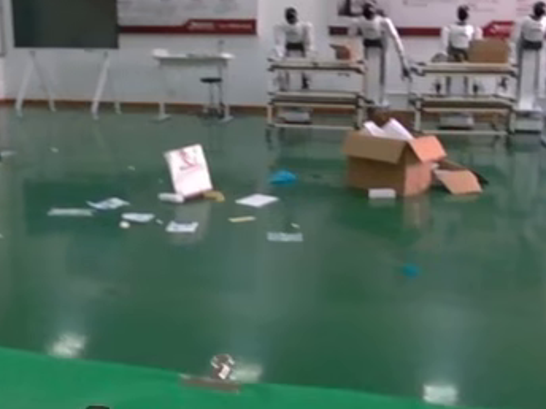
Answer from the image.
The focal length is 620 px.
The spot at (x=229, y=240) sits 3.48 metres from the camera.
The spot at (x=346, y=29) sits 7.91 metres from the camera.
The spot at (x=288, y=248) sits 3.40 metres from the camera.
